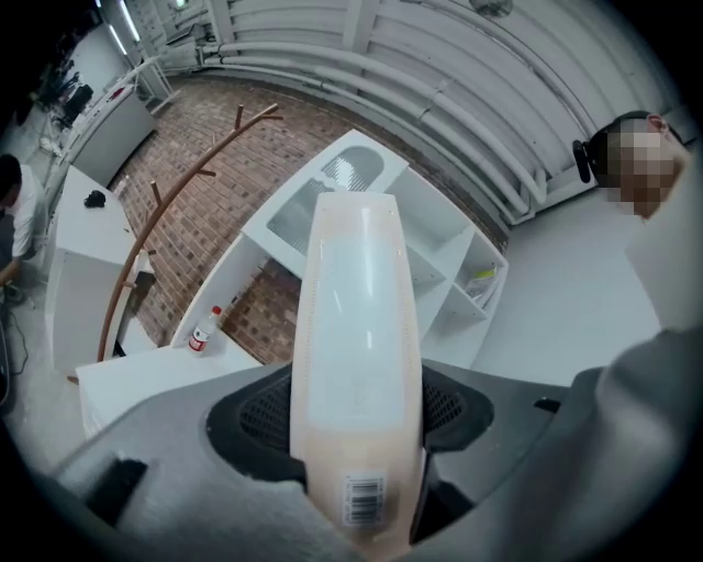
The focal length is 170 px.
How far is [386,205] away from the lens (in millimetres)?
105

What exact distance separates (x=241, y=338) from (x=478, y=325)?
1126 mm

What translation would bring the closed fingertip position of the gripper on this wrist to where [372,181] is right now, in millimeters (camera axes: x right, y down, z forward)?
(73, -427, 458)

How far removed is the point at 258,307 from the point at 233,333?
19.4 cm

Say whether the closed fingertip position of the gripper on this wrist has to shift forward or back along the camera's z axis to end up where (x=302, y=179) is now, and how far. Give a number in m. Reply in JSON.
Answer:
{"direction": "forward", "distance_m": 0.412}

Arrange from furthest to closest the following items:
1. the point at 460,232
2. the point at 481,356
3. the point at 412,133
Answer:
the point at 412,133 → the point at 481,356 → the point at 460,232

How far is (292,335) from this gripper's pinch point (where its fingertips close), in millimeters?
748

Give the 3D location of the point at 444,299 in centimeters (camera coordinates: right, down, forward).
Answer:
(34.6, 7.0, 56.9)

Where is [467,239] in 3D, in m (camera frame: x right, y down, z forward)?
(0.504, -0.177, 0.625)

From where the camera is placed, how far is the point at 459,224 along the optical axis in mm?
682

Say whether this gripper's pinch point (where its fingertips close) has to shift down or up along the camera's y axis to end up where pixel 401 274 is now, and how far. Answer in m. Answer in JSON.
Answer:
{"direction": "up", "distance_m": 0.056}

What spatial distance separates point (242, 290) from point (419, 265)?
83.6cm

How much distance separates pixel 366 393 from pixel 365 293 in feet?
0.153

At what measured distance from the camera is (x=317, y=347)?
0.231 ft

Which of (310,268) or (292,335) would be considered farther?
(292,335)

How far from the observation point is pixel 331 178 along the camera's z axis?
537 mm

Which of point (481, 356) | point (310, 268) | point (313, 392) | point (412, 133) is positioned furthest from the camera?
point (412, 133)

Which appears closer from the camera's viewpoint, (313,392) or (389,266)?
(313,392)

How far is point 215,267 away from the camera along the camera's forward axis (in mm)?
457

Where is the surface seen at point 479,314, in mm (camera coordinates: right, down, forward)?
(564, 150, 617)

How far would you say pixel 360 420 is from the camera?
0.061 m

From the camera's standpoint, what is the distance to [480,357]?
805 mm

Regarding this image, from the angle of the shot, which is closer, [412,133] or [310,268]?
[310,268]

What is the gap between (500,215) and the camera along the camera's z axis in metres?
1.125

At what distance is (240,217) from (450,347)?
4.196 feet

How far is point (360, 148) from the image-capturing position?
587mm

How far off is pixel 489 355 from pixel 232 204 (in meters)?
1.734
